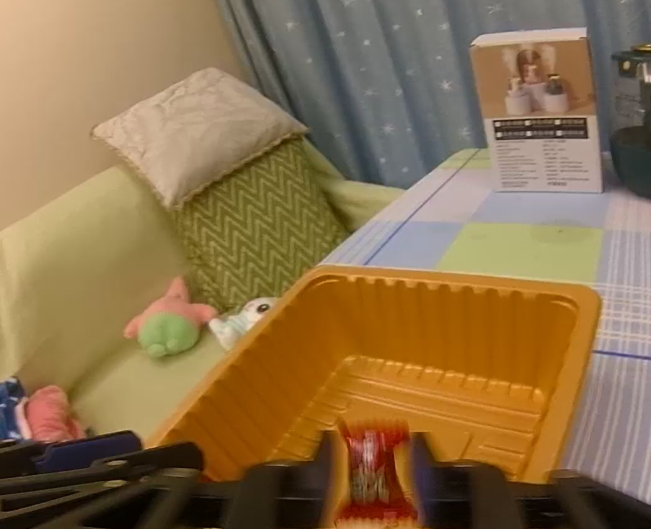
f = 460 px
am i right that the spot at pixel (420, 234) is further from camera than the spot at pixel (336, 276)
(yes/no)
yes

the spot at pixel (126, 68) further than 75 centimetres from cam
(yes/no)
yes

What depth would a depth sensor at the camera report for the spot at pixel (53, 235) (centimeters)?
105.2 centimetres

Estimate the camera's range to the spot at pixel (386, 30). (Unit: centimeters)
106.2 centimetres

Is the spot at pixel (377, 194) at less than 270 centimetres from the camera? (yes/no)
yes

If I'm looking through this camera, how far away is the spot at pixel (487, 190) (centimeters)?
55.2 centimetres

